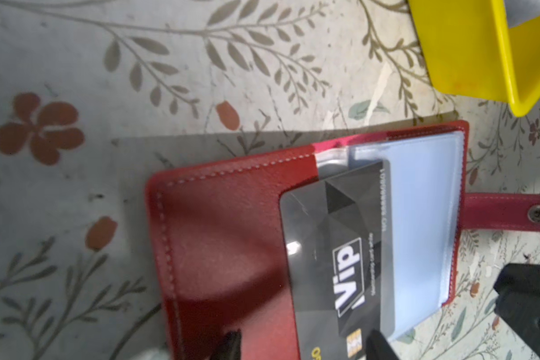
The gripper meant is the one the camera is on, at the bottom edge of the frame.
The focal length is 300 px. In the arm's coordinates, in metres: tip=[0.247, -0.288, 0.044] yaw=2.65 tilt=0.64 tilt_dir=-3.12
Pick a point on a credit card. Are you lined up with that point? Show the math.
Credit card: pixel (340, 257)
Going straight down, the gripper lands at: (279, 324)
Error right in the picture ~ 0.025 m
Error up in the picture ~ 0.018 m
Picture right, in the arm's axes = (cos(yaw), sin(yaw)) = (cos(2.65), sin(2.65)) = (-0.882, 0.472)
Picture up, in the arm's axes = (-sin(yaw), cos(yaw)) = (-0.472, -0.882)
Move = error right * picture right + error up * picture up = 0.025 * (-0.882, 0.472) + 0.018 * (-0.472, -0.882) = (-0.031, -0.004) m
Goal = tip + move = (0.247, -0.288) + (-0.031, -0.004) = (0.216, -0.292) m
Distance to move = sqrt((-0.031)**2 + (-0.004)**2) = 0.031 m
Lined up (within 0.02 m)? 0.031 >= 0.02, so no
